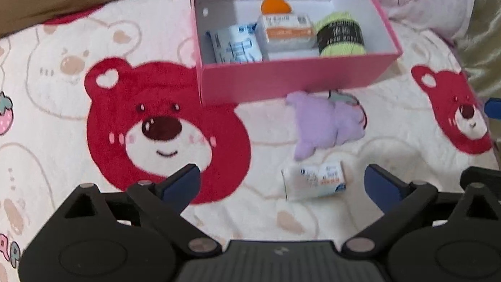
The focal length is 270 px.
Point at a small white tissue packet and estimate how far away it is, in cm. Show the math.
Location: (314, 180)
Edges: (311, 164), (316, 198)
Size in the image = sqrt((316 - 311)**2 + (198 - 164)**2) = 34 px
True size ~ 4.5 cm
Distance from the camera = focal length * true size / size in the image = 270 * 4.5 / 34 = 35.7 cm
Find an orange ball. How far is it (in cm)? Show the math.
Location: (275, 4)
Edges: (261, 5), (289, 5)
Size in the image = 289 - 261 = 28 px
True size ~ 4.8 cm
Distance from the camera = focal length * true size / size in the image = 270 * 4.8 / 28 = 46.3 cm
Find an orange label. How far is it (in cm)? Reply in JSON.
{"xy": [284, 32], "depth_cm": 41.4}
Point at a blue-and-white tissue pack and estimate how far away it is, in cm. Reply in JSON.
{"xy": [238, 48], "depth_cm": 39.0}
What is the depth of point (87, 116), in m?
0.307
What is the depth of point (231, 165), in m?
0.336
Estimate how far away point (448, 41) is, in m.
0.559
